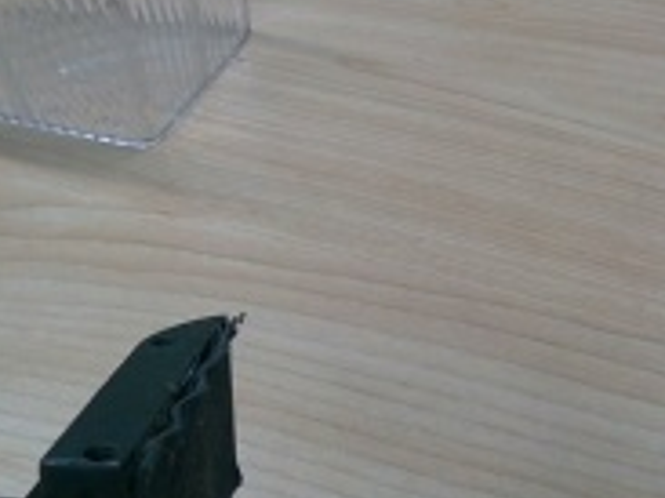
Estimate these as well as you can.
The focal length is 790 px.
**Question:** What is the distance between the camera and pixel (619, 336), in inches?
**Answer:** I'd say 7.7in.

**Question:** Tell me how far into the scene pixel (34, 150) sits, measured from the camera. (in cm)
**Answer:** It's 27.2cm away.

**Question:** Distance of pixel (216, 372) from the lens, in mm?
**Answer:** It's 93mm away.

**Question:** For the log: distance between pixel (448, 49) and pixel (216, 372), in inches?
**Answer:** ~9.0in

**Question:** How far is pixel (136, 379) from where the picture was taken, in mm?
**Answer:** Around 85mm.

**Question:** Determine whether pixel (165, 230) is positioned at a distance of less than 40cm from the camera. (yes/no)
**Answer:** yes

